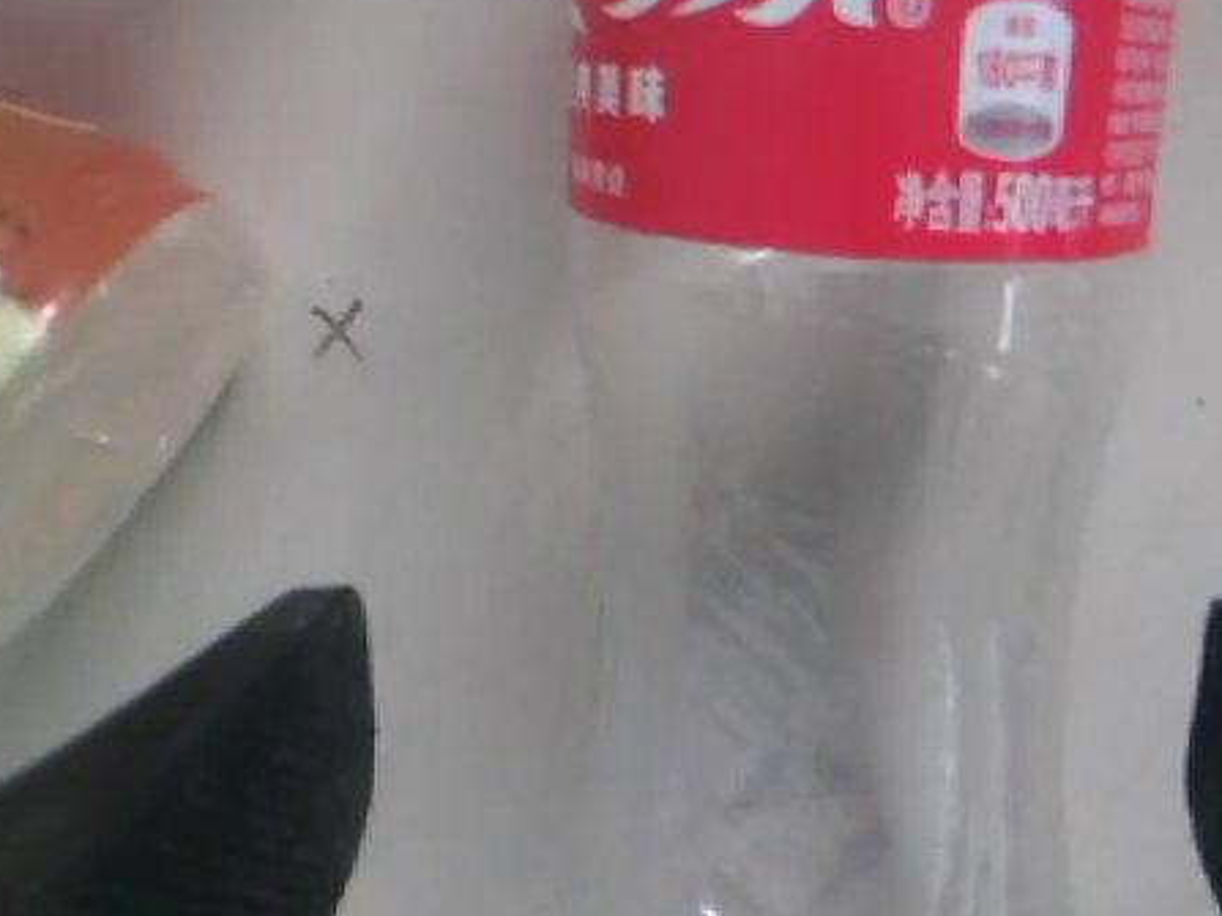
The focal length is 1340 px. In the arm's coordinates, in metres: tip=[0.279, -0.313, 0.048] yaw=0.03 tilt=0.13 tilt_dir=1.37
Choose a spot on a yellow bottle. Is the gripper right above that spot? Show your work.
Yellow bottle: at (39, 411)
Where the gripper would land: (783, 455)
Offset right in the image: about -0.073 m
Offset up in the image: about 0.021 m
Image right, in the arm's axes = (cos(yaw), sin(yaw)) = (cos(0.03), sin(0.03)) = (1.000, 0.030)
Image up, in the arm's axes = (-sin(yaw), cos(yaw)) = (-0.030, 1.000)
Move = offset right * image right + offset up * image up = -0.073 * (1.000, 0.030) + 0.021 * (-0.030, 1.000) = (-0.074, 0.019) m
Goal = tip + move = (0.279, -0.313) + (-0.074, 0.019) = (0.205, -0.294) m
Distance to move = sqrt((-0.074)^2 + 0.019^2) = 0.076 m
Lined up (within 0.02 m)? 0.076 >= 0.02, so no
